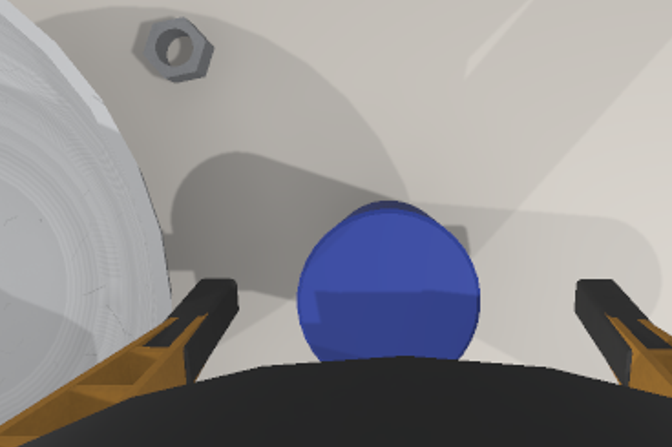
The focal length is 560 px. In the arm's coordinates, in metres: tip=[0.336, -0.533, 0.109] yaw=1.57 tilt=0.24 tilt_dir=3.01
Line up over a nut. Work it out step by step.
Nut: at (163, 42)
Where the gripper would land: (401, 270)
Error right in the picture ~ -0.070 m
Error up in the picture ~ 0.068 m
Picture right, in the arm's axes = (cos(yaw), sin(yaw)) = (cos(1.57), sin(1.57)) = (0.001, 1.000)
Picture up, in the arm's axes = (-sin(yaw), cos(yaw)) = (-1.000, 0.001)
Move = error right * picture right + error up * picture up = -0.070 * (0.001, 1.000) + 0.068 * (-1.000, 0.001) = (-0.068, -0.070) m
Target = tip + move = (0.336, -0.533) + (-0.068, -0.070) = (0.268, -0.603) m
Distance to move = sqrt((-0.068)**2 + (-0.070)**2) = 0.098 m
Lined up to begin with (within 0.02 m)? 0.098 >= 0.02, so no
